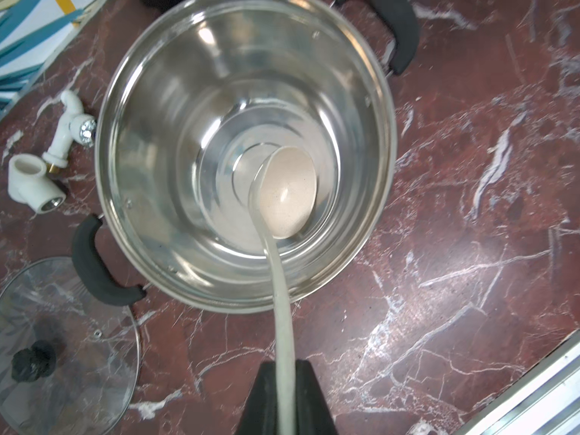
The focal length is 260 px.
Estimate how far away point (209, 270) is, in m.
0.260
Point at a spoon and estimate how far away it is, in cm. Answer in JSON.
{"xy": [283, 186], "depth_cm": 25.7}
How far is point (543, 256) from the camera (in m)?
0.287
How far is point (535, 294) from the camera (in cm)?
28.6
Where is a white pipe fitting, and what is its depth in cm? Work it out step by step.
Position in the image: (31, 188)
Endpoints: (10, 197), (46, 174)
Apparent size = √((46 - 10)² + (197 - 174)²) = 43 px
Real size ≈ 5.6 cm
Distance = focal length · real size / apparent size = 260 · 5.6 / 43 = 33.9 cm
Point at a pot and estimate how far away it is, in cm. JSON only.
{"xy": [243, 78], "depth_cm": 28.5}
